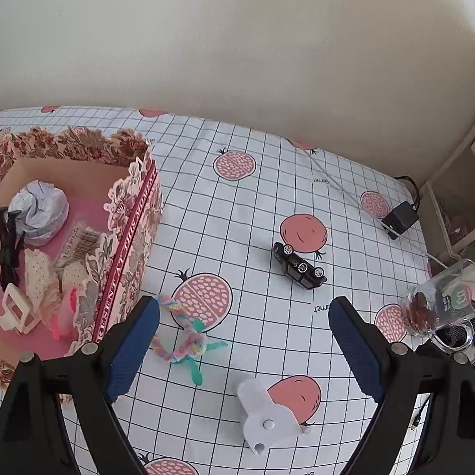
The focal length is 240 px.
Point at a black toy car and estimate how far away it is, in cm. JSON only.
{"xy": [299, 269], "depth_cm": 26.1}
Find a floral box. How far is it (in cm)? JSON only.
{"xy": [113, 172], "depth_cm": 23.6}
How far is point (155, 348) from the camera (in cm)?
20.5
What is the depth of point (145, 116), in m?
0.387
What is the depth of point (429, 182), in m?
0.466
